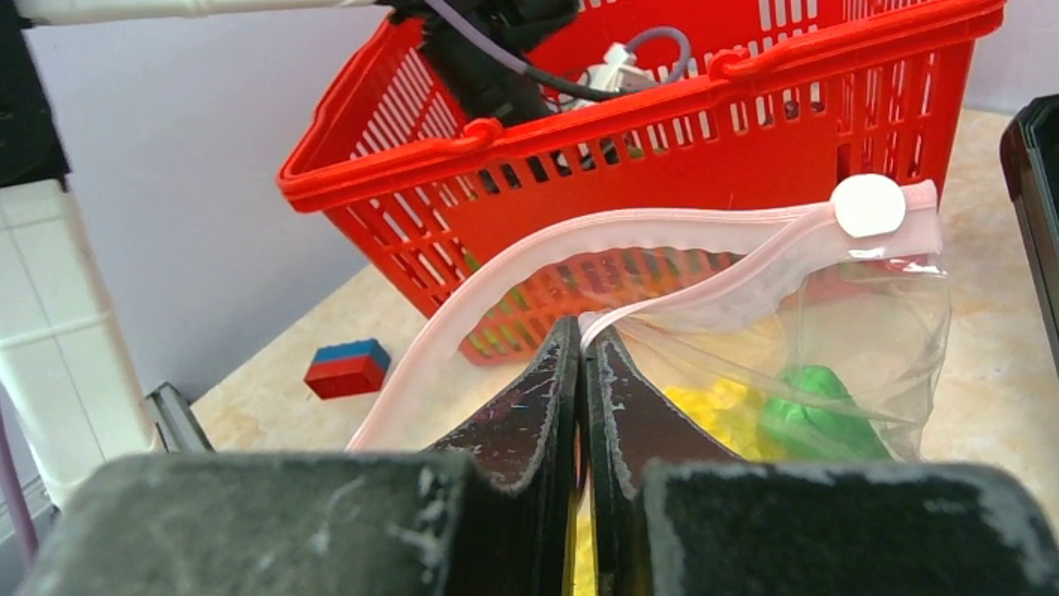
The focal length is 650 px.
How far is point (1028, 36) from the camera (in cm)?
59.7
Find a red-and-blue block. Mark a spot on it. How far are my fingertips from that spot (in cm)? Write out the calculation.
Where the fingertips would meet: at (585, 330), depth: about 14.9 cm
Red-and-blue block: at (348, 370), depth: about 58.4 cm
Ahead = object depth - fingertip depth = 58.4 - 14.9 = 43.5 cm
Right of the fingertips: about -22.6 cm
Down from the fingertips: about 9.7 cm
Total distance = sqrt(ahead^2 + right^2 + down^2) = sqrt(43.5^2 + (-22.6)^2 + 9.7^2) = 50.0 cm
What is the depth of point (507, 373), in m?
0.56
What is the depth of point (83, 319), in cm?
34.0
